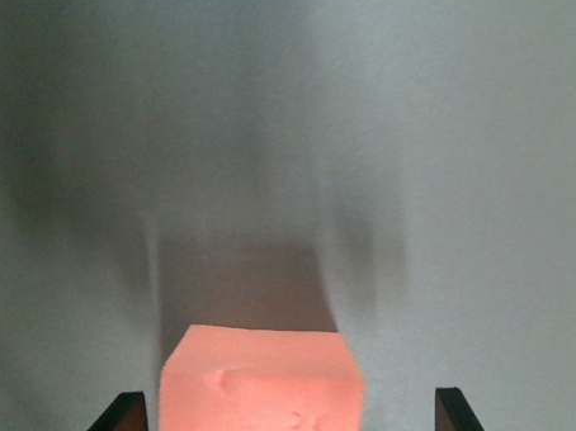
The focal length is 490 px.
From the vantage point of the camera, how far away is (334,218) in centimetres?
19.8

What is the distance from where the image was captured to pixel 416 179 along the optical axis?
198mm

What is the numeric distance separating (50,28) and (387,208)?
0.15 meters

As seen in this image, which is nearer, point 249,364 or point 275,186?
point 249,364

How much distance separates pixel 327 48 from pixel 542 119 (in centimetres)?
9.4

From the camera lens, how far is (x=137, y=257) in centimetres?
19.6

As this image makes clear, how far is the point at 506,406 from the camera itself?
20.0cm

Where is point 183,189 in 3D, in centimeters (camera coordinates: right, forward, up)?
(-4.1, 19.6, 1.0)

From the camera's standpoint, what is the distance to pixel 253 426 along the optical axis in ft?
0.48

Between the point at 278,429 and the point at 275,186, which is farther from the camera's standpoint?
the point at 275,186

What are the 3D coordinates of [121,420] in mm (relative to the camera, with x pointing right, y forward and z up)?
(-46, 137, -57)

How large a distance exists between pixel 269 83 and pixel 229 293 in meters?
0.09

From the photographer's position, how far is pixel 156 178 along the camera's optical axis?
7.70 inches

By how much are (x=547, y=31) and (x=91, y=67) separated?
183mm

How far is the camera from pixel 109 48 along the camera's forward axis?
0.635 feet

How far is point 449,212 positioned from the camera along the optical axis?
0.20 m

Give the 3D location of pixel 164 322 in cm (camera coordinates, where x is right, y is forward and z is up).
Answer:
(-4.9, 19.7, -4.3)

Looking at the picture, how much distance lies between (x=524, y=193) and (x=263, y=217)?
109 millimetres

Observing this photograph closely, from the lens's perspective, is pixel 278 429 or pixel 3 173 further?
pixel 3 173

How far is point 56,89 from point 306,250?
4.46 inches

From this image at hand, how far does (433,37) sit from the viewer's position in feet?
0.64
